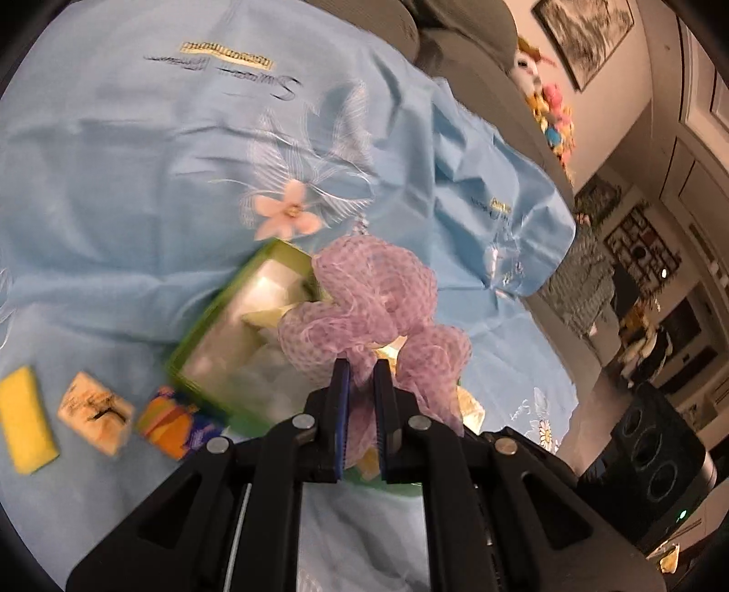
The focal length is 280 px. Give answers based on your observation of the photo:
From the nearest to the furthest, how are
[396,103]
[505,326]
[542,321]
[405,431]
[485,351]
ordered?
[405,431] → [396,103] → [485,351] → [505,326] → [542,321]

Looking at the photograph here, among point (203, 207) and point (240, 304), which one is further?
point (240, 304)

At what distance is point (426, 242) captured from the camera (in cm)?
45.4

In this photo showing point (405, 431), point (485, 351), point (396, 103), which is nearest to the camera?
point (405, 431)

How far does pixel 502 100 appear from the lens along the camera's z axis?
1.733 feet

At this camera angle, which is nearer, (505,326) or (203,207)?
(203,207)

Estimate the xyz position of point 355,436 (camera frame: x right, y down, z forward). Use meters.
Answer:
(-0.004, 0.058, 0.107)

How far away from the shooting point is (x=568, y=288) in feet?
3.51

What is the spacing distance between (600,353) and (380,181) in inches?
56.59

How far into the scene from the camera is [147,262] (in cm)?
25.0

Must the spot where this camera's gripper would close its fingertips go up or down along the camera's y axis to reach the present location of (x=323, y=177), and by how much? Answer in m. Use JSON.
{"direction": "up", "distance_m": 0.168}

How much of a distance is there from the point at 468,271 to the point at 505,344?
7.61 inches

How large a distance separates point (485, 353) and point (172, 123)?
1.963 feet

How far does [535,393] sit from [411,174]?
1.681 ft

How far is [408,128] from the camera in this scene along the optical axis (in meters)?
0.30

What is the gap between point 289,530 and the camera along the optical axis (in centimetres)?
4.1

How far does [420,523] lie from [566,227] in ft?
2.32

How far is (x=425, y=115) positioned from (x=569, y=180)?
4.466 feet

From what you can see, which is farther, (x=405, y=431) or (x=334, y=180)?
(x=334, y=180)

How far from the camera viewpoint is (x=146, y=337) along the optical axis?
21.8 centimetres

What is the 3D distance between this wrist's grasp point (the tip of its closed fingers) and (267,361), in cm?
12.4

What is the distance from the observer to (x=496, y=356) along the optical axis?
51.9 cm

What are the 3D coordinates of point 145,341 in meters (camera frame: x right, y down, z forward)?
(-0.228, 0.045, 0.219)

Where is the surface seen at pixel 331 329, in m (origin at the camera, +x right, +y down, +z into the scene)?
(-0.014, 0.013, 0.114)

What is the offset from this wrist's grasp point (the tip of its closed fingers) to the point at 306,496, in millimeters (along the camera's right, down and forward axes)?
(-55, 153, 79)

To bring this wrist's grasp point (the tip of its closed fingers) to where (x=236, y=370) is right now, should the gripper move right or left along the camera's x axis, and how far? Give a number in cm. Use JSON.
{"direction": "left", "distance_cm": 11.6}

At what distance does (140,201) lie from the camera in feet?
0.66
